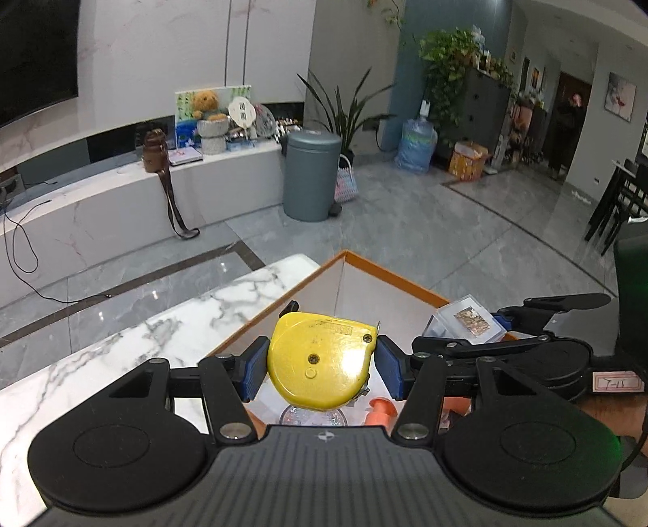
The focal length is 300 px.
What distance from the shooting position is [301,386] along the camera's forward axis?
12.5 centimetres

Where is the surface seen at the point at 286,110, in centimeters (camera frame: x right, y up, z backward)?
(-21.9, 88.2, -148.6)

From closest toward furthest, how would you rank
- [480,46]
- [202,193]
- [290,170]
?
[202,193], [290,170], [480,46]

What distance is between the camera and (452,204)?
1.804m

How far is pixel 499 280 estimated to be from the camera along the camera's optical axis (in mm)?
1217

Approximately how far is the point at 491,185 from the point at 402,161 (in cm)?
89.4

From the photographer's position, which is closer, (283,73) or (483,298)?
(483,298)

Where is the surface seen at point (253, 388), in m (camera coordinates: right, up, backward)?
(-0.029, -0.046, -0.111)

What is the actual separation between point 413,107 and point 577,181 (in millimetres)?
3044

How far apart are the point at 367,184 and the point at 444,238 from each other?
0.652m

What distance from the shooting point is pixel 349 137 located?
162.5 cm

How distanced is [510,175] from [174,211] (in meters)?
3.242

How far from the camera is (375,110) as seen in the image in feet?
6.212

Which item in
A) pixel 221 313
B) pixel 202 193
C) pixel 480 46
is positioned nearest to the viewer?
pixel 221 313

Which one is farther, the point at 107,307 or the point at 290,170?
the point at 290,170

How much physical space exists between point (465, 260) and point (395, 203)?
0.564 metres

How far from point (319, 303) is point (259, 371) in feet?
0.734

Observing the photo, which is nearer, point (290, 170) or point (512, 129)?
point (290, 170)

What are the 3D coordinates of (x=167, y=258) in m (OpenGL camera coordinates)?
(-0.629, 0.050, -1.085)

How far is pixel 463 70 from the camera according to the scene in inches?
69.70

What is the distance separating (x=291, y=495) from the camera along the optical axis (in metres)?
0.044

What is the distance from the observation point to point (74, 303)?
829 millimetres

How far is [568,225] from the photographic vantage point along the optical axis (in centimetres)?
197.5
